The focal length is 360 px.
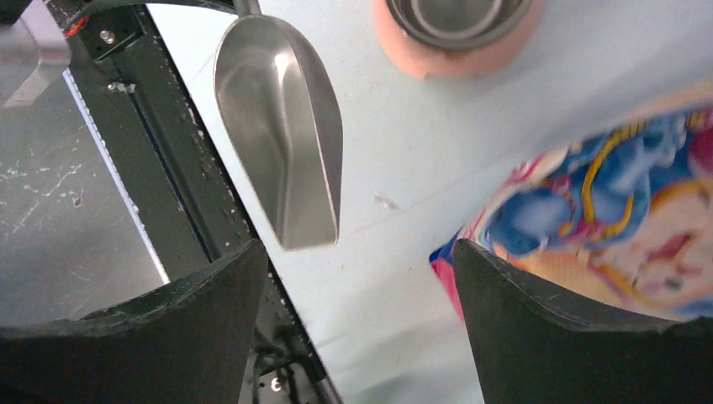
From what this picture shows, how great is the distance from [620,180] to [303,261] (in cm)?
30.2

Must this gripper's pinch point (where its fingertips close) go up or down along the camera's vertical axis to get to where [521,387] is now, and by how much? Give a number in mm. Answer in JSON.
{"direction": "down", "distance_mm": 27}

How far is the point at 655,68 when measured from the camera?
1.096ft

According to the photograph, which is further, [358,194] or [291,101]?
[358,194]

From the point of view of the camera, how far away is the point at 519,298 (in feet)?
0.28

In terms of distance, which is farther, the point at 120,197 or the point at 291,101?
the point at 120,197

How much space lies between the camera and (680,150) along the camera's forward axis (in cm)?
17.8

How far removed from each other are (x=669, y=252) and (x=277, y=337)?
14.52 inches

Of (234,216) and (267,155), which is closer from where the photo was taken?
(267,155)

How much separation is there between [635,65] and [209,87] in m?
0.43

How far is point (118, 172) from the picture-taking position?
43.0 centimetres

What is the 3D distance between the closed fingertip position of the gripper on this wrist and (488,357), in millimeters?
64

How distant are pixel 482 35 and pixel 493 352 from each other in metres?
0.29

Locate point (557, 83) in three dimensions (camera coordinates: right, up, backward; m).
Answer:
(0.192, 0.115, -0.349)

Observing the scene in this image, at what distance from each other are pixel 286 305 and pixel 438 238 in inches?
7.34

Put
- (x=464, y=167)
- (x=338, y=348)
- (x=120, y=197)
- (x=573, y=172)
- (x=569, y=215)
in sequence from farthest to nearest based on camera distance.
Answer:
(x=120, y=197) → (x=338, y=348) → (x=464, y=167) → (x=573, y=172) → (x=569, y=215)

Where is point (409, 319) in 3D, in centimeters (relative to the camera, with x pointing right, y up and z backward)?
(5.4, -12.5, -38.8)

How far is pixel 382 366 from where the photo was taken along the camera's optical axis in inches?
15.60

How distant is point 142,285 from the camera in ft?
1.43

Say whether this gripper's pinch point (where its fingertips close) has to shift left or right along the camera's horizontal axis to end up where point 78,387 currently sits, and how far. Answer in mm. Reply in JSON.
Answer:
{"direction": "left", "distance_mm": 43}

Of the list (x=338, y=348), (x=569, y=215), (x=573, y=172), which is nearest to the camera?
(x=569, y=215)

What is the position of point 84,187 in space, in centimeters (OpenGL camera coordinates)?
(-33.8, 1.9, -43.9)

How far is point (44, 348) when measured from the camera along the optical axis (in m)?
0.05

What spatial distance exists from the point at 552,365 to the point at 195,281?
89 millimetres

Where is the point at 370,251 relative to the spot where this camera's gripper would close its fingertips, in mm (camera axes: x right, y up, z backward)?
(12, -34, -241)

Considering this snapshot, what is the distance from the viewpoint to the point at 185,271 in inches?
16.61

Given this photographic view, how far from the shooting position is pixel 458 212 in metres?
0.37
